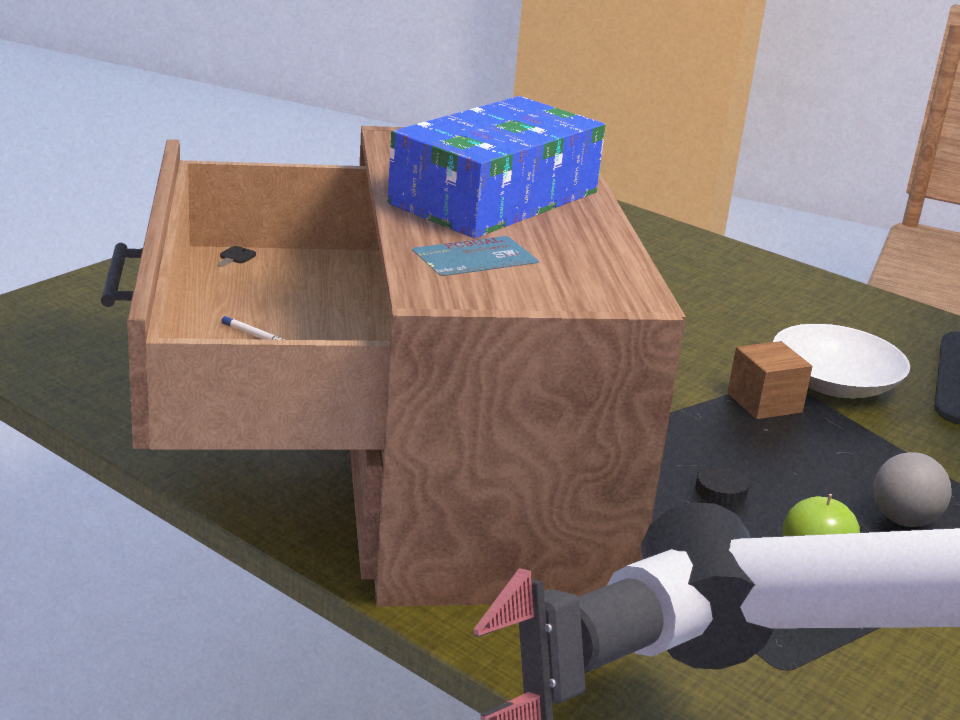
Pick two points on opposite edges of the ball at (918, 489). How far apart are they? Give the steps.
Real size ≈ 6.4 cm
Edges: (874, 489), (950, 489)
Size in pixels = 950 - 874 = 76 px
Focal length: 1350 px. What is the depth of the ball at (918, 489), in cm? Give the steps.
Distance from the camera = focal length * real size / size in pixels = 1350 * 6.4 / 76 = 113.7 cm
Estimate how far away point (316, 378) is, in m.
0.98
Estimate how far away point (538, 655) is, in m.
0.81
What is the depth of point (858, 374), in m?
1.47
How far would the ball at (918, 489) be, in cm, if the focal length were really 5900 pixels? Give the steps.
Distance from the camera = focal length * real size / size in pixels = 5900 * 6.4 / 76 = 496.8 cm
